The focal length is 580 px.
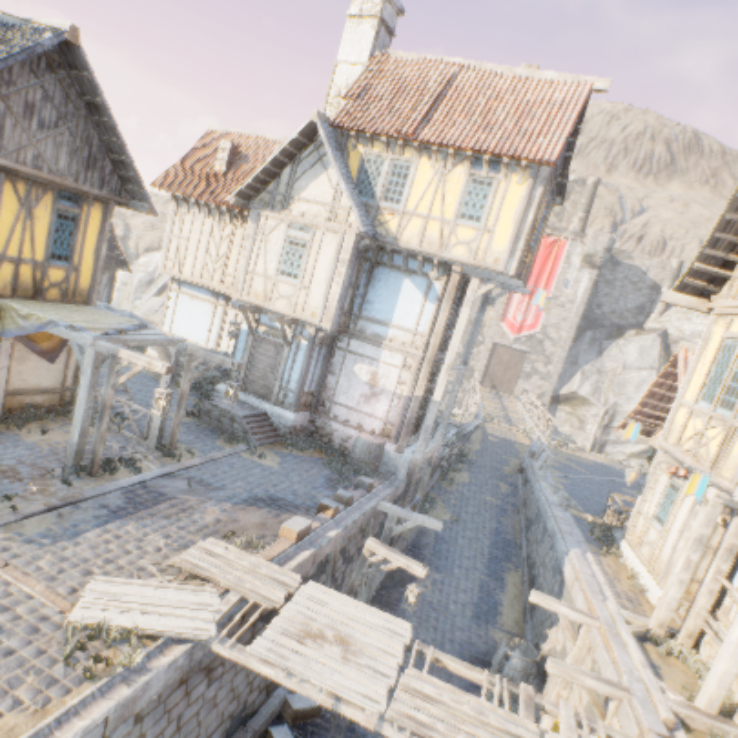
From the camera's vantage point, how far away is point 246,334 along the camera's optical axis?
19.9 metres

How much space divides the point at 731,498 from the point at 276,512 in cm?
884

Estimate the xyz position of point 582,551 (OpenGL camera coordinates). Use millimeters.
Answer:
(6120, -5339, -17125)

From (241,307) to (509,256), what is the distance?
8189mm

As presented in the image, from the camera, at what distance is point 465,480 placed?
26.7m

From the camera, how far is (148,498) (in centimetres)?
1207

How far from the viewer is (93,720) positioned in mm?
6087

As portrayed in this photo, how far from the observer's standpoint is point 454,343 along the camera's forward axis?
1818 cm

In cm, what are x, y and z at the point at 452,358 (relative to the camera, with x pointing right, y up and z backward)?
(249, 27, -1820)

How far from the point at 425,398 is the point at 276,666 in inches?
550

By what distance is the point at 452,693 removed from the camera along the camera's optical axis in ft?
27.5

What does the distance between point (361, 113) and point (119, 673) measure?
16.6 m

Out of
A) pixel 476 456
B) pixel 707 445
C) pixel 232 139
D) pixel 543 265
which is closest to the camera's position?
pixel 707 445

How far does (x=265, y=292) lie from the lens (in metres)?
19.3

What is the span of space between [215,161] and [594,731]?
70.7 feet

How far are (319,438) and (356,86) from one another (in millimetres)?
11332

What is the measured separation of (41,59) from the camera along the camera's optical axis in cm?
1222

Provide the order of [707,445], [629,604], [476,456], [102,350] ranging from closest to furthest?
[707,445] < [102,350] < [629,604] < [476,456]

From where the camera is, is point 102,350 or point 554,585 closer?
point 102,350

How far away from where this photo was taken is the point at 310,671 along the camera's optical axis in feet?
25.6

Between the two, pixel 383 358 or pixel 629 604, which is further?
pixel 383 358

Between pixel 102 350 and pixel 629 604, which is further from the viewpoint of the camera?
pixel 629 604

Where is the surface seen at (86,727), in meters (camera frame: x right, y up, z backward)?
(-3.15, -4.01, -5.97)
